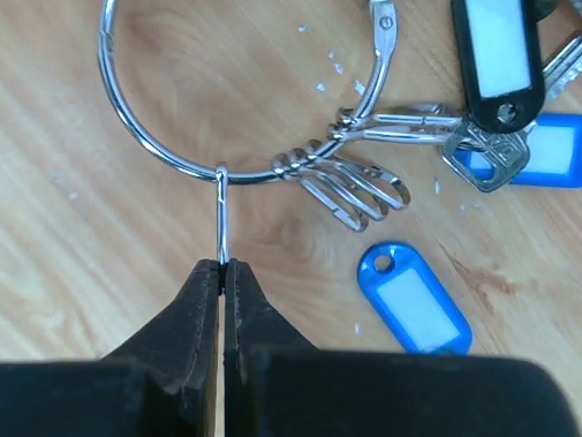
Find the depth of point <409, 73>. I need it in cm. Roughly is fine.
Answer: 16
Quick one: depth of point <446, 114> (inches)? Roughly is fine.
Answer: 6
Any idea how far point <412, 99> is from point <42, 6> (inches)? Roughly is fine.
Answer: 5
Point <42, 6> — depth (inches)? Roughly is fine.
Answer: 6
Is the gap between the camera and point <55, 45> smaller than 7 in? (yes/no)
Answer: yes
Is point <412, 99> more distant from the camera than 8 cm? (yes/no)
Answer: yes
